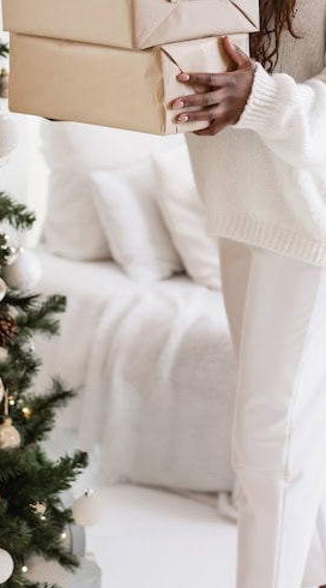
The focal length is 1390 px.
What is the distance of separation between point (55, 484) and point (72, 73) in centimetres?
69

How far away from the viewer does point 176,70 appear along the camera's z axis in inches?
66.6

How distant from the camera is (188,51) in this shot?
171 cm

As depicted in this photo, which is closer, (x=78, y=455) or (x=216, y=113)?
(x=216, y=113)

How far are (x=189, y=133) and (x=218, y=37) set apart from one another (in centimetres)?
25

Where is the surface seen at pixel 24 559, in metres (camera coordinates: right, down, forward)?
(-0.22, 0.41, 2.19)

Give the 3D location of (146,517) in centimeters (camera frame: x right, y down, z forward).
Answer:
(-3, 46, 293)

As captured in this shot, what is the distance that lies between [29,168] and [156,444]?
1066 mm

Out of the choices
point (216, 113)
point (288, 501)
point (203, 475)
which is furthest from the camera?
point (203, 475)

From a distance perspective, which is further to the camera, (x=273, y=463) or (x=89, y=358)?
(x=89, y=358)

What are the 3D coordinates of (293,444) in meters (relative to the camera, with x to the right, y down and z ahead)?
(0.19, 0.22, 2.02)

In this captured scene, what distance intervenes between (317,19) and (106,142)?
1.58 meters

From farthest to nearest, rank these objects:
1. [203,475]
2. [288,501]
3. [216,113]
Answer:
[203,475] > [288,501] > [216,113]

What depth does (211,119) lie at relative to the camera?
173 cm

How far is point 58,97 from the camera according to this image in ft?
5.91

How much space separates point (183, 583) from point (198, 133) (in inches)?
44.7

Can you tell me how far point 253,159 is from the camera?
196 cm

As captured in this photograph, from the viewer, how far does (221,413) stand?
295 cm

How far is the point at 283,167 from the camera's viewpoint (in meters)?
1.94

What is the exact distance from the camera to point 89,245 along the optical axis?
3429 millimetres

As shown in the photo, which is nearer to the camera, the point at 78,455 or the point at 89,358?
the point at 78,455

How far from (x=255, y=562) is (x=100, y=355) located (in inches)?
45.2

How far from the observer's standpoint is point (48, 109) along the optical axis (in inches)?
71.7
